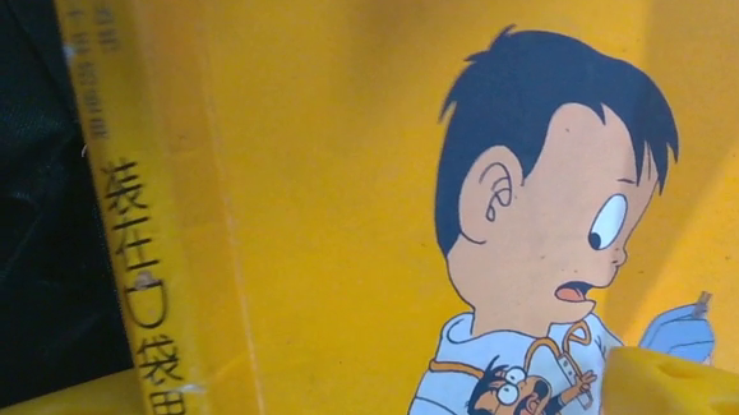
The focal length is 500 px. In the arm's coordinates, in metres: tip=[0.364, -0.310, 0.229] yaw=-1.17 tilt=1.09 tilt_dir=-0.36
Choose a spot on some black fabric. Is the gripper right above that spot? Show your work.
Black fabric: pixel (60, 321)
Where the gripper would land: (418, 371)
Offset right in the picture: about -0.013 m
Offset up in the picture: about 0.006 m
Picture right, in the arm's axes = (cos(yaw), sin(yaw)) = (cos(-1.17), sin(-1.17)) = (0.390, -0.921)
Picture up, in the arm's axes = (-sin(yaw), cos(yaw)) = (0.921, 0.390)
Move = offset right * picture right + offset up * picture up = -0.013 * (0.390, -0.921) + 0.006 * (0.921, 0.390) = (0.000, 0.014) m
Goal = tip + move = (0.364, -0.310) + (0.000, 0.014) = (0.364, -0.296) m
Distance to move = sqrt(0.000^2 + 0.014^2) = 0.014 m
Lined up (within 0.02 m)? 0.014 < 0.02, so yes
